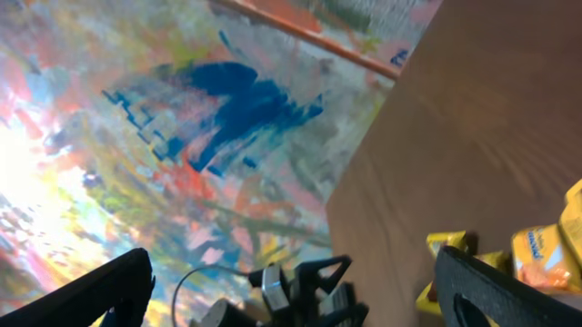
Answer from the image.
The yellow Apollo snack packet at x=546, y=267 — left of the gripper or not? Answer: Nope.
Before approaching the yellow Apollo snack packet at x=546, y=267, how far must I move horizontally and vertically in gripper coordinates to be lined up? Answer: Right by 239 mm, down by 130 mm.
